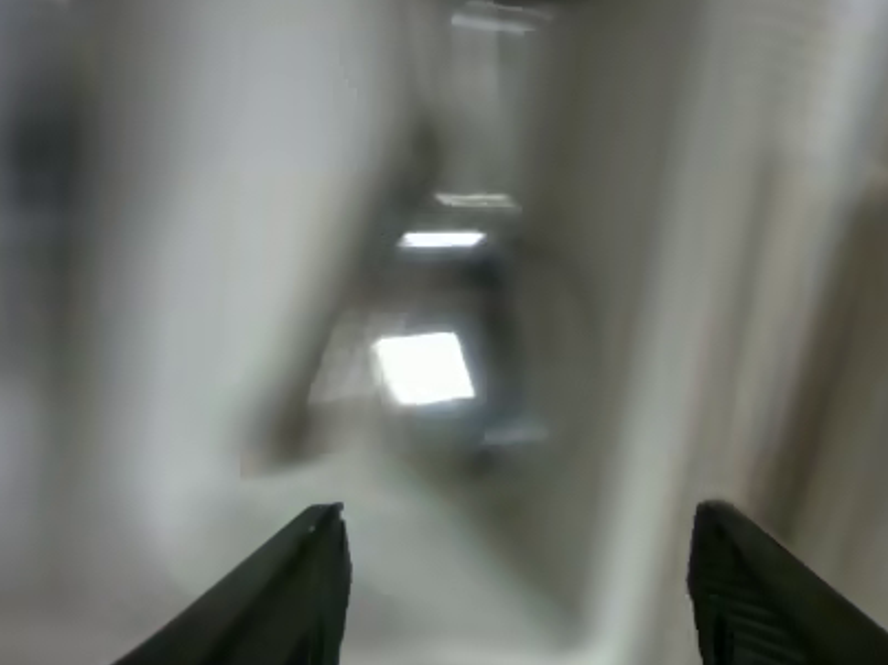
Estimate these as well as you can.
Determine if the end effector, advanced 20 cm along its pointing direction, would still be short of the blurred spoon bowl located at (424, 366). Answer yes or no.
no
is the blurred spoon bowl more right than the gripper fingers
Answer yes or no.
no
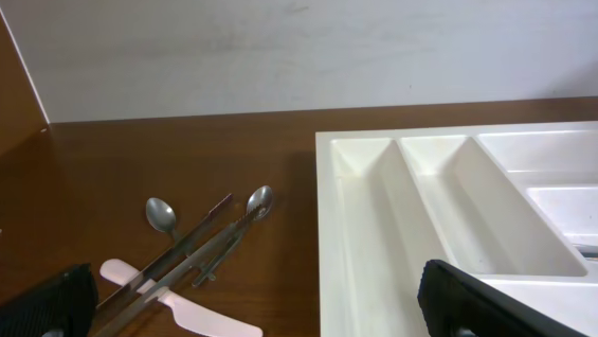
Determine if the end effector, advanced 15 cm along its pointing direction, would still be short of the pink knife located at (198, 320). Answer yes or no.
no
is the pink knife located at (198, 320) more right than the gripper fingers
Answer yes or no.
no
